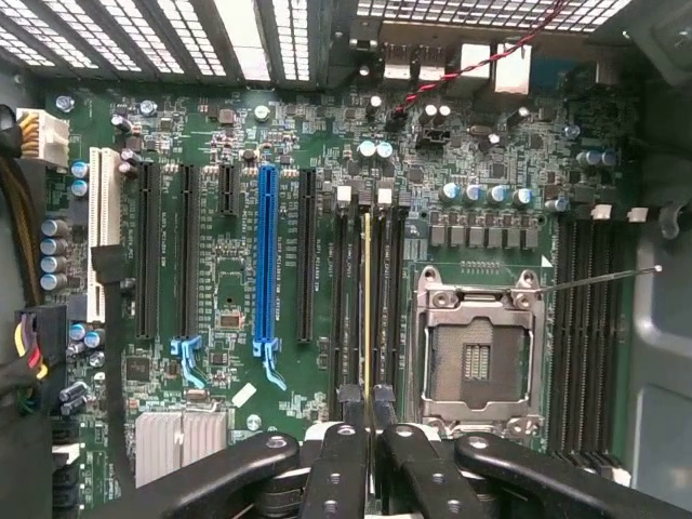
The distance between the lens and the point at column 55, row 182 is 8.5 inches.
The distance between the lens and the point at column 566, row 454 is 9.2 inches.
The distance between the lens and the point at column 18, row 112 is 7.6 inches.
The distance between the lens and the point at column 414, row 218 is 9.1 inches.
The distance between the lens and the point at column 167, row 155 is 8.7 inches.
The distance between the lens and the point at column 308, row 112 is 8.9 inches.
